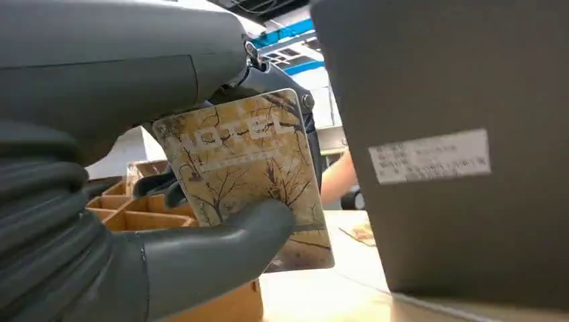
The depth at the point at x=140, y=222 is 23.2cm.
